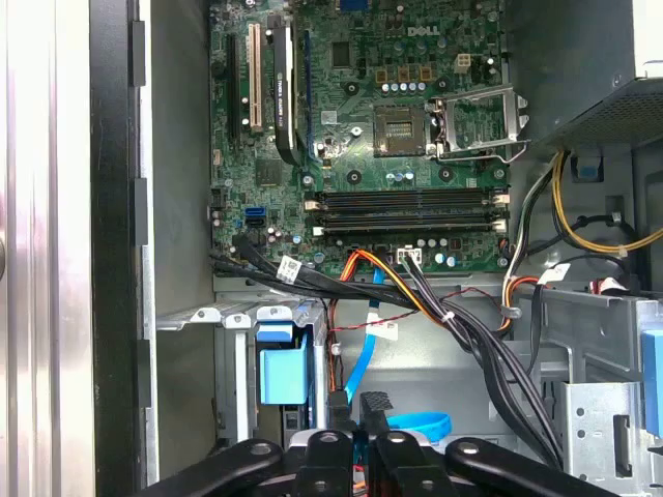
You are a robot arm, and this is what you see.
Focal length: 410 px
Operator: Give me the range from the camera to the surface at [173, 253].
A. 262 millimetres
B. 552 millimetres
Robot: A
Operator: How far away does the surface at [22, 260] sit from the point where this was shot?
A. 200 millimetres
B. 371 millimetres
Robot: B
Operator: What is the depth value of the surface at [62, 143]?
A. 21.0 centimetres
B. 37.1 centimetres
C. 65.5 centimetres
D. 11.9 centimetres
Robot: B
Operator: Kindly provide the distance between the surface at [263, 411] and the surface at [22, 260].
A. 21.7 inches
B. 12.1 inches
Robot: B
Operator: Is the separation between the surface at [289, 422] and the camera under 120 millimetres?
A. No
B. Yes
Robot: A
